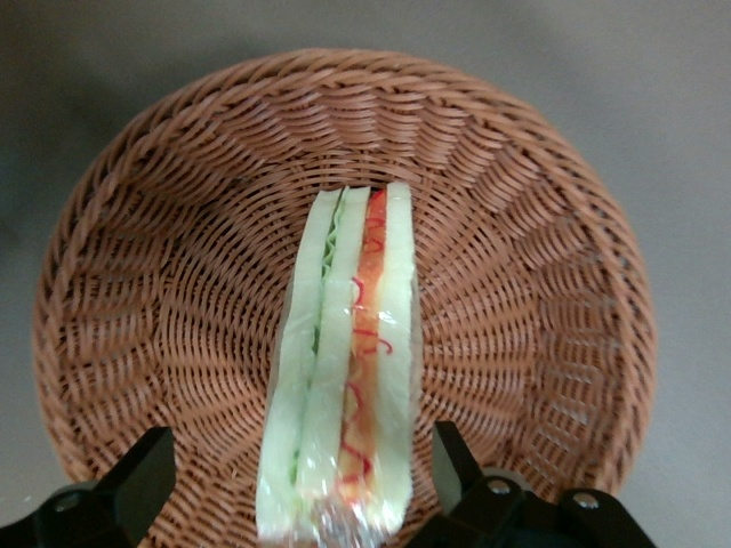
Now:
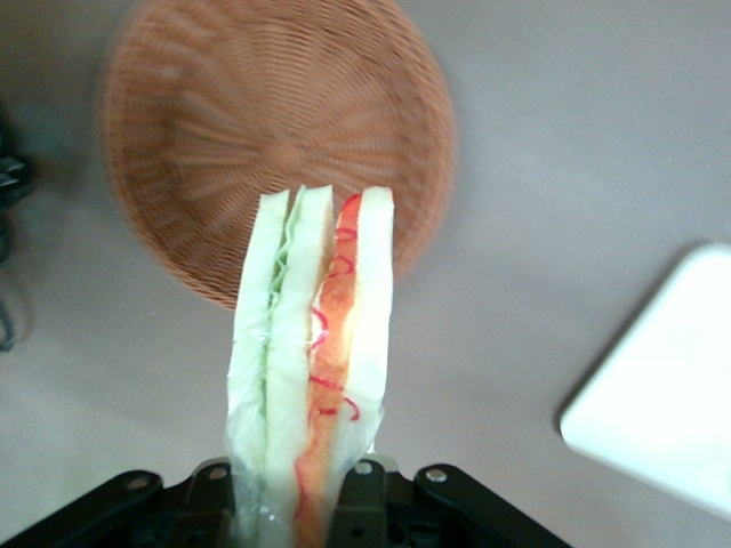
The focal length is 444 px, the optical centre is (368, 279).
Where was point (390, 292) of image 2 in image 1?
moved
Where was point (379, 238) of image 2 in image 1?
moved
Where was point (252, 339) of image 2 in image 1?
moved
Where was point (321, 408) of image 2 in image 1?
moved
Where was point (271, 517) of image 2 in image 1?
moved
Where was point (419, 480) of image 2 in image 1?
on the gripper
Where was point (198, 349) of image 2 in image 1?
out of view
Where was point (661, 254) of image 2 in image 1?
out of view
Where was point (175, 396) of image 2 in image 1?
out of view
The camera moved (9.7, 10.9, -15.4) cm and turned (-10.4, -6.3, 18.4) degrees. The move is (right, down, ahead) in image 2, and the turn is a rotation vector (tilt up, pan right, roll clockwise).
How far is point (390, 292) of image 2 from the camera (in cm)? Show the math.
In image 1: it moved, so can't triangulate
Estimated depth ≈ 12.7 cm
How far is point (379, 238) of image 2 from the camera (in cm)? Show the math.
In image 1: it moved, so can't triangulate
Estimated depth ≈ 13.4 cm
